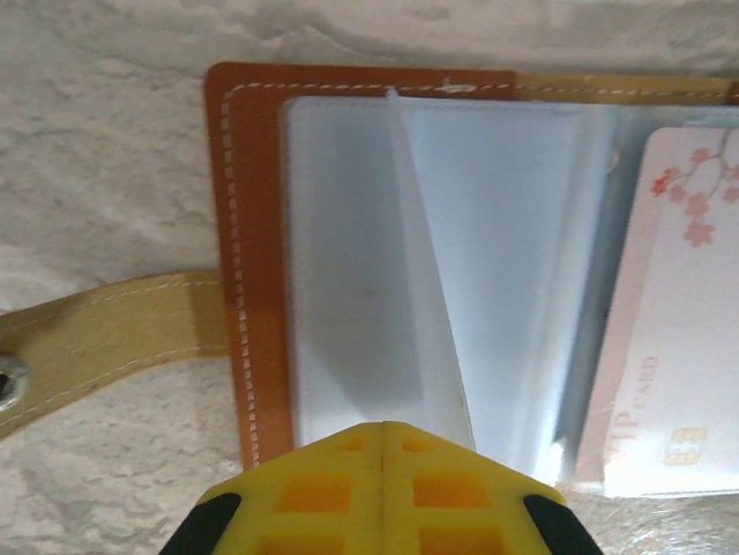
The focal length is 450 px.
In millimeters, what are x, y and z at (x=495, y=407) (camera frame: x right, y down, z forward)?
(29, 32, 110)

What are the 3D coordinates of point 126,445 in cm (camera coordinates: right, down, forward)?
(-6.4, 4.3, 11.6)

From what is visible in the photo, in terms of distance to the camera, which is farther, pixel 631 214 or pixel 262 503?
pixel 631 214

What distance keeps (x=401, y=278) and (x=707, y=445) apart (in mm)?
88

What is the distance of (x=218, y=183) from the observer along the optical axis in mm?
93

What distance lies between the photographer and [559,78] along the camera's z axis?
8.9 centimetres

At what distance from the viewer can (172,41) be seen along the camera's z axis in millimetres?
84

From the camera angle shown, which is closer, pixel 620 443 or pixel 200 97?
pixel 200 97

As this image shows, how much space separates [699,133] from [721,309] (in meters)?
0.039

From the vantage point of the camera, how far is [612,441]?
110mm

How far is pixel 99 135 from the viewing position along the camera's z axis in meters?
0.089

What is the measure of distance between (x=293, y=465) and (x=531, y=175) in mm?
70

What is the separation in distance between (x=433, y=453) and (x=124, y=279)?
7.6cm

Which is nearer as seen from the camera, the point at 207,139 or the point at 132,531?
the point at 207,139

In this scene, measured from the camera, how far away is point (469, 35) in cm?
8.6

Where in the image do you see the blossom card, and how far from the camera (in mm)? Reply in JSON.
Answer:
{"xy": [681, 335], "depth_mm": 100}

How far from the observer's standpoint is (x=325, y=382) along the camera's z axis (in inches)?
4.25

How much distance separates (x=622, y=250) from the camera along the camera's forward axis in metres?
0.097
